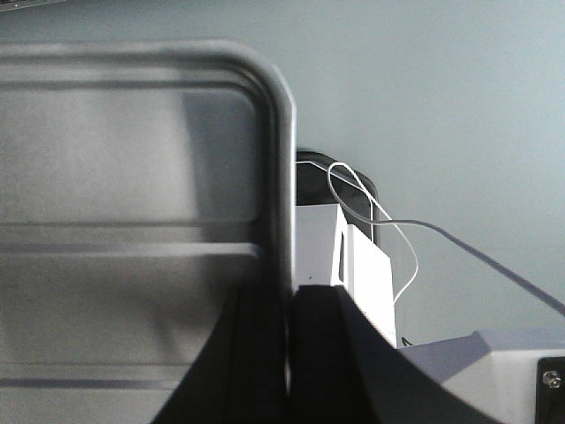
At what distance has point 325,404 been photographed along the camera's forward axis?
0.076 meters

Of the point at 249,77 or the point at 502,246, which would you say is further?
the point at 502,246

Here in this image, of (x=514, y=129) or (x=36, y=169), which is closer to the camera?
(x=36, y=169)

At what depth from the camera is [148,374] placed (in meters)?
0.128

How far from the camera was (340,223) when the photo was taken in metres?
0.727

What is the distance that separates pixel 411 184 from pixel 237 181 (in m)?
0.951

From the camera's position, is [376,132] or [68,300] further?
[376,132]

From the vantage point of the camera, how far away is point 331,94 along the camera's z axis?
955 mm

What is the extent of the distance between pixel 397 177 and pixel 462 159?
0.142m

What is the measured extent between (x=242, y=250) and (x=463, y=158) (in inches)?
37.38

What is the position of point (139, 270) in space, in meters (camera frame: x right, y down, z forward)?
(-0.037, 0.019, 0.112)

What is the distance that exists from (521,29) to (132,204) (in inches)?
38.57

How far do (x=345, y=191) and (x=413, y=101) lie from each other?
249 millimetres

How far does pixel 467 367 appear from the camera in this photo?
1.010 feet

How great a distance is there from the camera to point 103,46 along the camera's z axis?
10.7cm

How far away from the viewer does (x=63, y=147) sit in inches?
4.10

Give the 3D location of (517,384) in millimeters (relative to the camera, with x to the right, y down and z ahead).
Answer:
(158, 126, 292)

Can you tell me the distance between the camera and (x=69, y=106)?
10.3 cm

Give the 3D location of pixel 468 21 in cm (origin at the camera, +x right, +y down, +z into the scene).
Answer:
(37.1, -35.0, 86.9)

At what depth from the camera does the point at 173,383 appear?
0.145m

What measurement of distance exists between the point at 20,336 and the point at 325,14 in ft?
2.922
